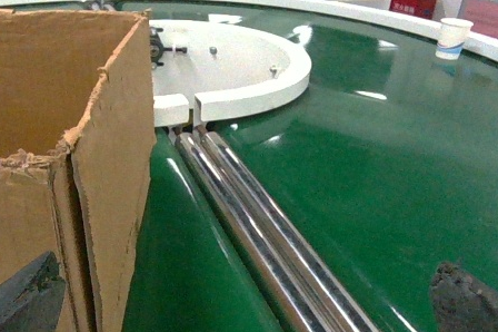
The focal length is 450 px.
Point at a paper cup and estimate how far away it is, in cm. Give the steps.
Pixel: (452, 37)
Opposite edges: (450, 59), (456, 19)
Apparent size = √((456 − 450)² + (59 − 19)²) = 40 px
Physical size ≈ 9.7 cm
Depth = focal length × physical size / apparent size = 450 × 9.7 / 40 = 109.1 cm
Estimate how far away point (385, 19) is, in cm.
136.7
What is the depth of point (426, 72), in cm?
99.5
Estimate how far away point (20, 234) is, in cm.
18.7
